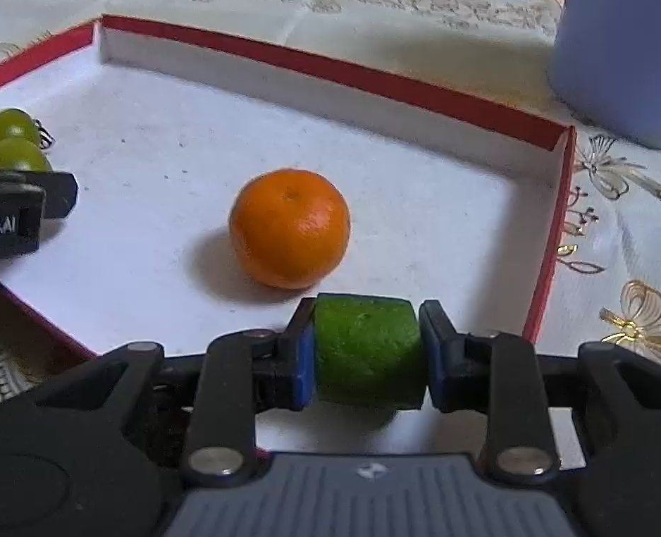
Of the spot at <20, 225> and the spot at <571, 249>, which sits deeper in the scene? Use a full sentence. Of the spot at <20, 225> and the spot at <571, 249>, the camera is farther from the spot at <571, 249>.
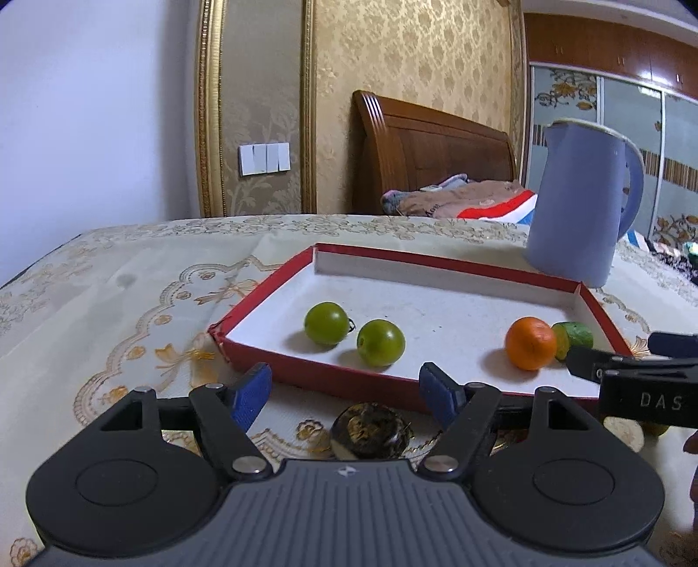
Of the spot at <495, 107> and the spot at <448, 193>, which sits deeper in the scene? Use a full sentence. Of the spot at <495, 107> and the spot at <448, 193>, the camera is farther from the spot at <495, 107>.
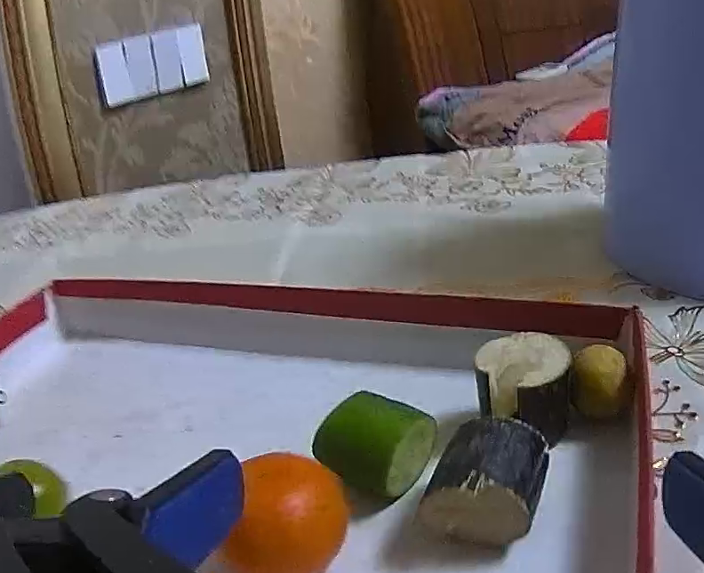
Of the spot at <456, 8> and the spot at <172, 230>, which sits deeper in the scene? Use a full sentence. Of the spot at <456, 8> and the spot at <172, 230>, the camera is farther from the spot at <456, 8>.
